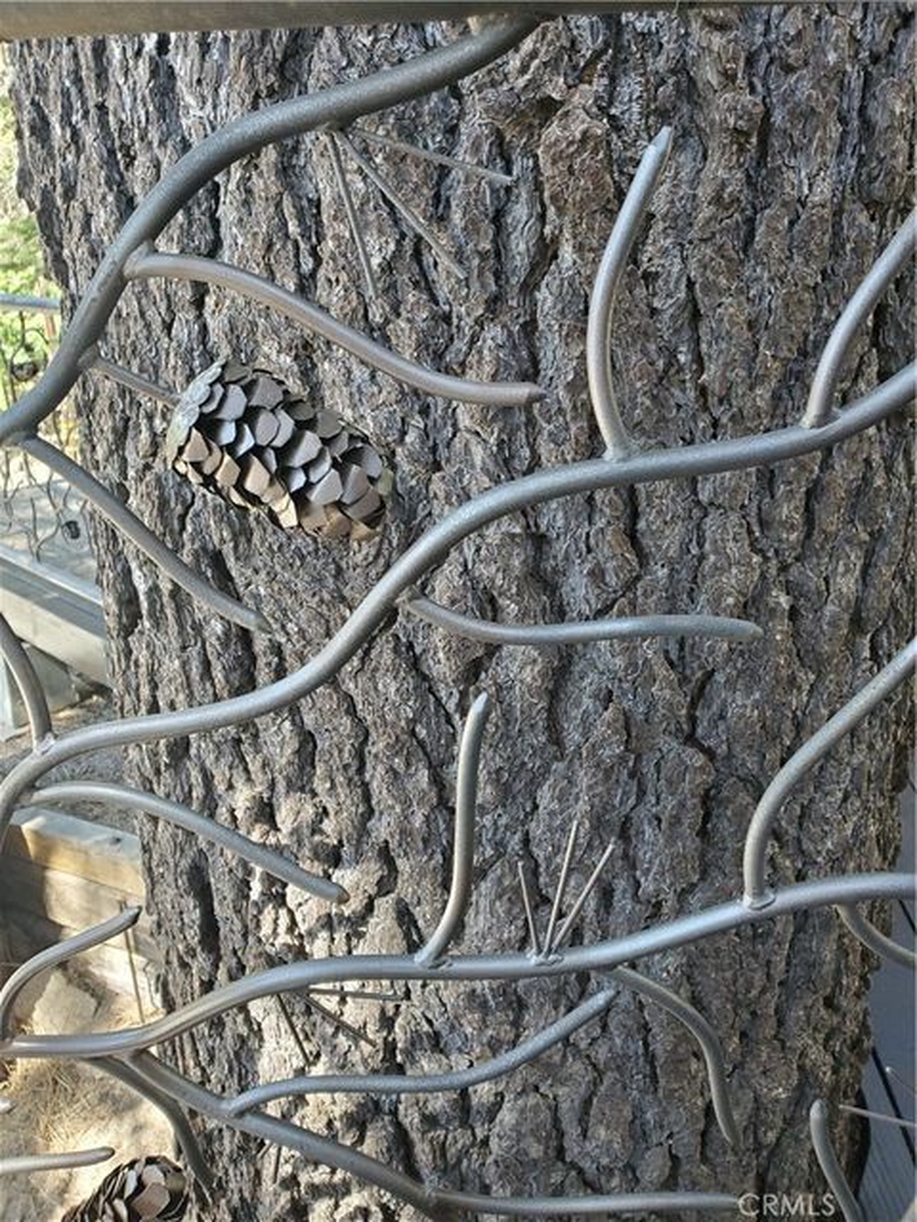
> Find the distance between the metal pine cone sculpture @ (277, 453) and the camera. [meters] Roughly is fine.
1.16 m
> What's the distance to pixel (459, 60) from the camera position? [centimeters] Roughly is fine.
102 cm
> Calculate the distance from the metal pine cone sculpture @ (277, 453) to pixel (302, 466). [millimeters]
18 mm
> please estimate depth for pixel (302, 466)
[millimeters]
1158 mm
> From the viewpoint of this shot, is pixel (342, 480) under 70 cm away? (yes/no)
no
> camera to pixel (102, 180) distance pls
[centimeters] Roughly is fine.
147 cm
